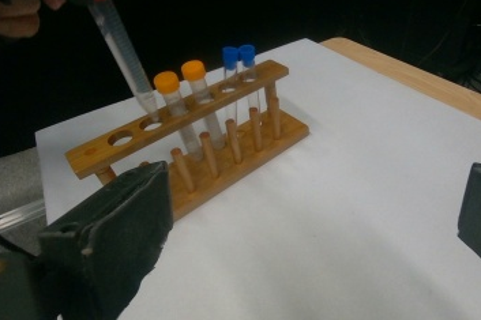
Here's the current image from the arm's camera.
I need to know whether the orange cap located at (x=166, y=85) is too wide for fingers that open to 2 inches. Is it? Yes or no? No.
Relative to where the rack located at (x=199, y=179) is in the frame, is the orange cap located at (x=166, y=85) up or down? Up.
